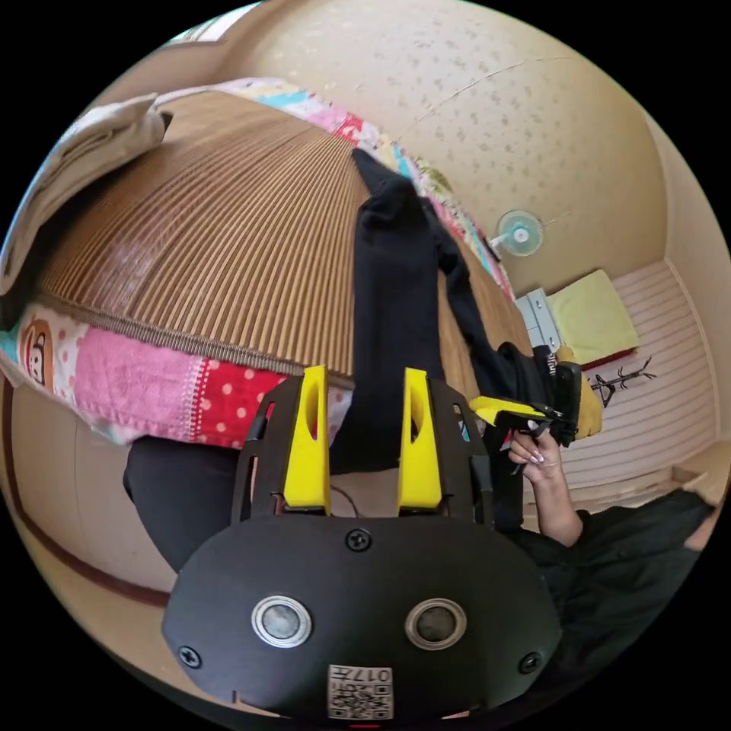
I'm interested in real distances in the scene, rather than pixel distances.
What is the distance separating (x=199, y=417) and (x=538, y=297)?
12.628ft

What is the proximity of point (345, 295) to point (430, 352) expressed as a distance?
8.26 inches

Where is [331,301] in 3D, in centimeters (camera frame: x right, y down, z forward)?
(-6.2, -12.1, 34.1)

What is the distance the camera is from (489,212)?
1714mm

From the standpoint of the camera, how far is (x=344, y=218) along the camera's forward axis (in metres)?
0.435

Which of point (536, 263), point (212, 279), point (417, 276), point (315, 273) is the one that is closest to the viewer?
point (212, 279)

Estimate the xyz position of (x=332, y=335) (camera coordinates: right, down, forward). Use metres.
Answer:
(-0.056, -0.061, 0.325)

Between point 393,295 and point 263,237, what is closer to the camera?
point 263,237

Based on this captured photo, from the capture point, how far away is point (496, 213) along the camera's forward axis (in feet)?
5.584

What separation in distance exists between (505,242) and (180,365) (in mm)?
2606

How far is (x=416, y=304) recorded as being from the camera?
17.70 inches

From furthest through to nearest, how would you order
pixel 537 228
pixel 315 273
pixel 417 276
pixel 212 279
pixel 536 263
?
1. pixel 536 263
2. pixel 537 228
3. pixel 417 276
4. pixel 315 273
5. pixel 212 279

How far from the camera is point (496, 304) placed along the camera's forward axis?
116.7cm

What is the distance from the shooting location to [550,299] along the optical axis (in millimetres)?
2508

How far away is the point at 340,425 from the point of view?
31.6 cm

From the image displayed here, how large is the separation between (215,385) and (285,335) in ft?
0.367

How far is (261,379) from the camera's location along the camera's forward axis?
0.247m

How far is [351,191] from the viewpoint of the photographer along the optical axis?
49.5cm

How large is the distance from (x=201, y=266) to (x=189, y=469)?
0.926 feet

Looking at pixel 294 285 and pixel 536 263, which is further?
pixel 536 263

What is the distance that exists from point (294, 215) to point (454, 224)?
1336 millimetres

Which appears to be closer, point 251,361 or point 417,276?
point 251,361

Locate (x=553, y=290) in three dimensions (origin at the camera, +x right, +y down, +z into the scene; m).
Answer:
(2.967, -1.355, 2.538)
